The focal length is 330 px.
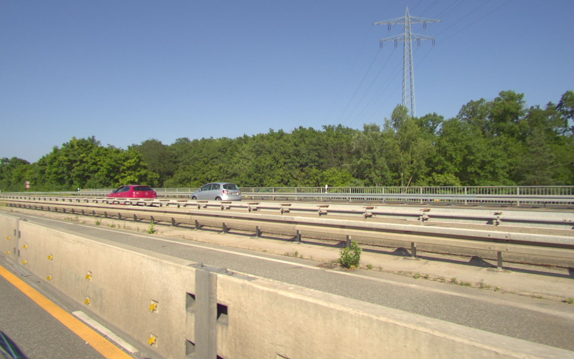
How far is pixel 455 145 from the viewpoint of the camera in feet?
156

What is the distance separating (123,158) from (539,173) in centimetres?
6112

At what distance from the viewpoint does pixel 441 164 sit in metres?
52.5

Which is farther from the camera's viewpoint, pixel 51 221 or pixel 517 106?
pixel 517 106

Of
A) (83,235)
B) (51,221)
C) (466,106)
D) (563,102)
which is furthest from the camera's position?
(466,106)

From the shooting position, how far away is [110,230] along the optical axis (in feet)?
37.8

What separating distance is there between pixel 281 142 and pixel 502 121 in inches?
1430

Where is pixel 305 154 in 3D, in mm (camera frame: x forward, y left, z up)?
(51499, -2778, 3749)

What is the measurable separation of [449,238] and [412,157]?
4686 centimetres

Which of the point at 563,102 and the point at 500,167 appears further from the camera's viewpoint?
the point at 563,102

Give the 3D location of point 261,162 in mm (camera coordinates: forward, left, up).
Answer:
(50610, 3946, 2597)

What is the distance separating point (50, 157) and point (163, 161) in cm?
2077

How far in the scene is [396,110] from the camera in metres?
45.0

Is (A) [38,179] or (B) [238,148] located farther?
(A) [38,179]

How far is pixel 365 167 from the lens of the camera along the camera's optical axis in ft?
150

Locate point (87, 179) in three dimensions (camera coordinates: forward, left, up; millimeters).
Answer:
(59907, 36866, -6)

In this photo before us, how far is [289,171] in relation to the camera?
5022 centimetres

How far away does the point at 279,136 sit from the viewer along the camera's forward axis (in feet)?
209

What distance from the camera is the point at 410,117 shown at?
44.6 metres

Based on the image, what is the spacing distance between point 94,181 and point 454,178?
5777 cm

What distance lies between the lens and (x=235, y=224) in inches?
345

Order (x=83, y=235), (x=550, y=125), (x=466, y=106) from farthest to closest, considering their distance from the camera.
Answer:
(x=466, y=106), (x=550, y=125), (x=83, y=235)

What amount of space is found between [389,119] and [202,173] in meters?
33.0
